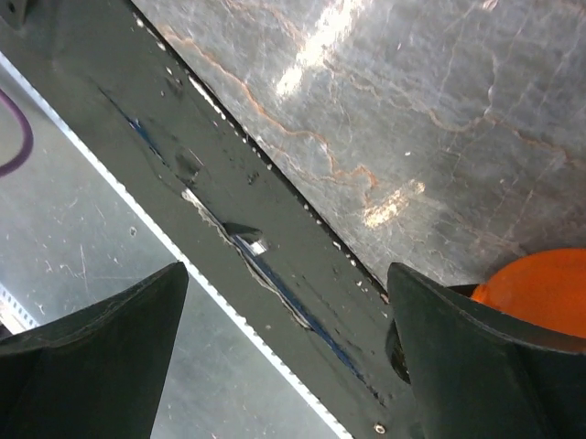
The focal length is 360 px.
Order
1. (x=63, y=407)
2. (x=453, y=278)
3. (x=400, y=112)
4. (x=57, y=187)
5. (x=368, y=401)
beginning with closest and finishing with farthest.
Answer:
(x=63, y=407)
(x=400, y=112)
(x=453, y=278)
(x=368, y=401)
(x=57, y=187)

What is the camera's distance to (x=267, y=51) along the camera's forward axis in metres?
0.18

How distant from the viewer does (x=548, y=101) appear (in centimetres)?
14.1

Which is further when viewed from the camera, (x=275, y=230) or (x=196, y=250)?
(x=196, y=250)

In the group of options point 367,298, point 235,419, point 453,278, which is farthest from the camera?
point 235,419

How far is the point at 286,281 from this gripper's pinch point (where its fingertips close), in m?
0.10

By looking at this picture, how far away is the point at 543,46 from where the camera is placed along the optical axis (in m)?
0.13

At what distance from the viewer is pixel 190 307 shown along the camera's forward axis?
0.992 ft

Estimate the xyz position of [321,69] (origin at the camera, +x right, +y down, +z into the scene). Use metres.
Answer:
(0.015, -0.074, 0.175)

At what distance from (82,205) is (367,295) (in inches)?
10.32

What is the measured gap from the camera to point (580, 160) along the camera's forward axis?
0.14 metres

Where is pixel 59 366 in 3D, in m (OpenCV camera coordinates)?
(-0.044, 0.028, 0.067)

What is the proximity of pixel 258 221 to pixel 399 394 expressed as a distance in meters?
0.15

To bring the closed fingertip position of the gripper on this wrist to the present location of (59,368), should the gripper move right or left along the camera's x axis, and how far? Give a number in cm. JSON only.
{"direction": "left", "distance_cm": 4.2}

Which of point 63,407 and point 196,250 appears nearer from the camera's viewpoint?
point 63,407

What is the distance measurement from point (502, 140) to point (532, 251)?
56mm

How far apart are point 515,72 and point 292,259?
0.506ft

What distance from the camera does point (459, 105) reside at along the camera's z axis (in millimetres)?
155

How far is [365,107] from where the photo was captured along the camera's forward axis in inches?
6.84

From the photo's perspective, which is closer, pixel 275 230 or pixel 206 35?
pixel 206 35

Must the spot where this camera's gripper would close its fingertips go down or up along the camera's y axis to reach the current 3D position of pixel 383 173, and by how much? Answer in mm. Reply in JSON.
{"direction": "up", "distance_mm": 45}

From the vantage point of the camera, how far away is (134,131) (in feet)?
0.81

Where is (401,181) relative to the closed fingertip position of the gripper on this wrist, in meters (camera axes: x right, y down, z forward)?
(0.058, -0.041, 0.033)

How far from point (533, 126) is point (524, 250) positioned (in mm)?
59

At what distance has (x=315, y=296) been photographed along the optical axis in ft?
0.79

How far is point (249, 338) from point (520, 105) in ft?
0.80

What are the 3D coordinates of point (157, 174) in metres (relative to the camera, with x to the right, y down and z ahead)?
(-0.095, -0.033, 0.255)
